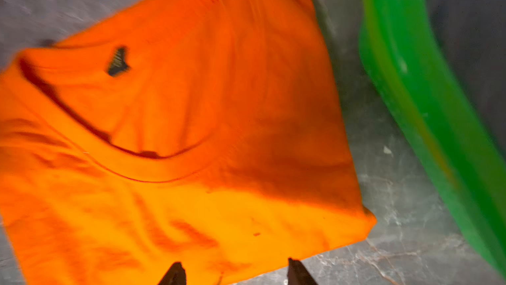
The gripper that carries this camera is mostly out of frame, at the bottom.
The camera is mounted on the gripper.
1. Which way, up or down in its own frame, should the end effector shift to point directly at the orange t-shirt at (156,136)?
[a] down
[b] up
[b]
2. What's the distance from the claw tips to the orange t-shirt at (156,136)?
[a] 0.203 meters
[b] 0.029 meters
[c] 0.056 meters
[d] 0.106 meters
[d]
